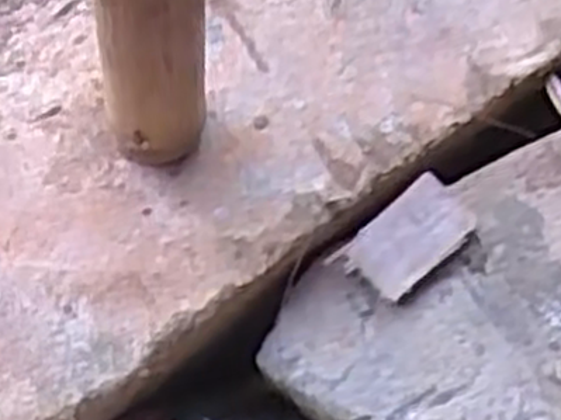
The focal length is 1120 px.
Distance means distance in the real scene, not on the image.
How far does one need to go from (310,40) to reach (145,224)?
19.1 centimetres

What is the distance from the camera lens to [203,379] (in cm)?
80.7

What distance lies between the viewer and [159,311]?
2.390ft

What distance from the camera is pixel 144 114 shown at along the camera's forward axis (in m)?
0.70

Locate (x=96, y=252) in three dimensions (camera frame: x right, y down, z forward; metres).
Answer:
(-0.122, 0.028, 0.743)

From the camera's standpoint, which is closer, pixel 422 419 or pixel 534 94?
pixel 422 419

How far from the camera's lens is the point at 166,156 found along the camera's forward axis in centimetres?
74.9

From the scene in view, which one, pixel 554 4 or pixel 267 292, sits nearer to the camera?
pixel 267 292

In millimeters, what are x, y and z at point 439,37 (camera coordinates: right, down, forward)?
(117, -129, 851)

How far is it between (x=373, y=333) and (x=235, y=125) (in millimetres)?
172

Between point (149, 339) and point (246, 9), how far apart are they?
0.27 meters

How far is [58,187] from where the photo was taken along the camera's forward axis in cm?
76.7

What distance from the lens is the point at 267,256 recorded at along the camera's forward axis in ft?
2.46

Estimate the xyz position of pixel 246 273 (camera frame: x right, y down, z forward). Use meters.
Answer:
(-0.022, 0.041, 0.742)

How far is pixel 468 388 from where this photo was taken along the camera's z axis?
30.06 inches

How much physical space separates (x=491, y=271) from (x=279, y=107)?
18.3 cm

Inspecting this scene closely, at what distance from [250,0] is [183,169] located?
150mm

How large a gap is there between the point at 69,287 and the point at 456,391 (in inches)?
10.29

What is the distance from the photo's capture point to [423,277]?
2.571 feet

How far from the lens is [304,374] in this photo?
2.525ft
